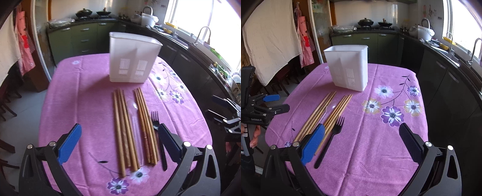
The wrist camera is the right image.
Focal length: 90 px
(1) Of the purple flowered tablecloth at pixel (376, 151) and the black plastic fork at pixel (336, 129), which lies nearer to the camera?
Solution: purple flowered tablecloth
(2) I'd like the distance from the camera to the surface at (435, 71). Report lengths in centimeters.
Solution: 63.8
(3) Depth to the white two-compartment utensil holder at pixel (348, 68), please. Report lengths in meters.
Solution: 0.281
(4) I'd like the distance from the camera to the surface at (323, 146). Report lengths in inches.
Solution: 8.4
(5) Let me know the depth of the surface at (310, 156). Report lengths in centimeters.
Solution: 6.8
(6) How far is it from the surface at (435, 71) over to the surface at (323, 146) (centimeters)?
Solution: 98.6
